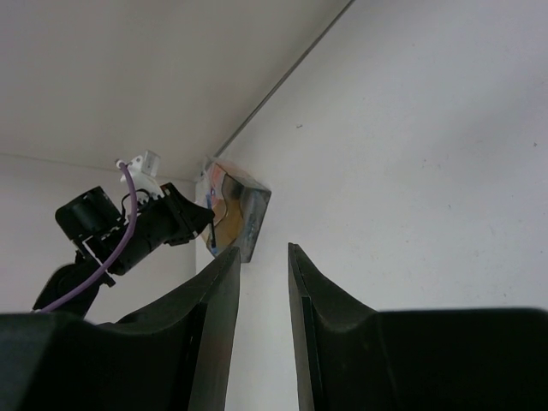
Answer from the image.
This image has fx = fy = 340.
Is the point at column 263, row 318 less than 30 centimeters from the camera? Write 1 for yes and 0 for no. 0
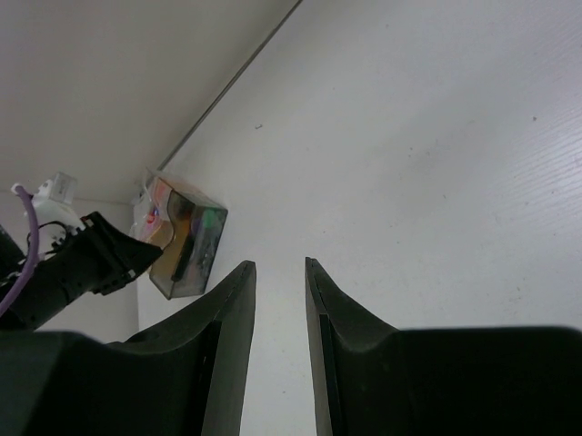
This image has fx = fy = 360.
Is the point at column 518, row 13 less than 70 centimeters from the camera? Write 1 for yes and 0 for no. 1
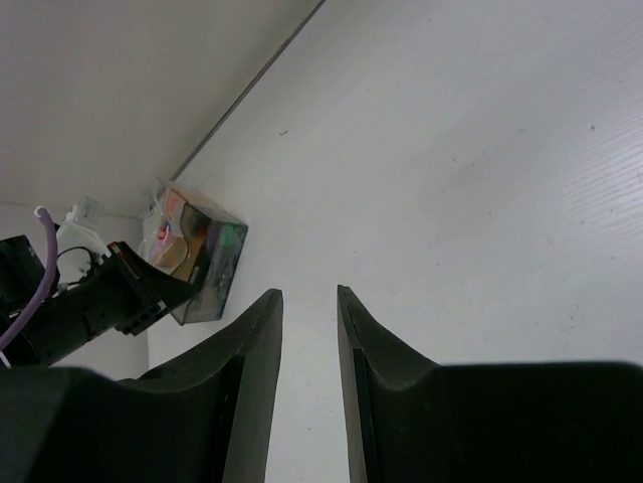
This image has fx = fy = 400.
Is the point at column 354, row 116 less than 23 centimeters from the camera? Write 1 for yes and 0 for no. 0
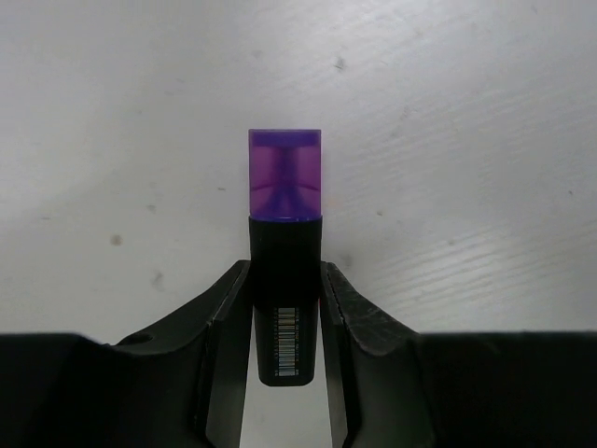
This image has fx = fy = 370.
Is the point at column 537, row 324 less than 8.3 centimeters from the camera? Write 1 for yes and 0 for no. 0
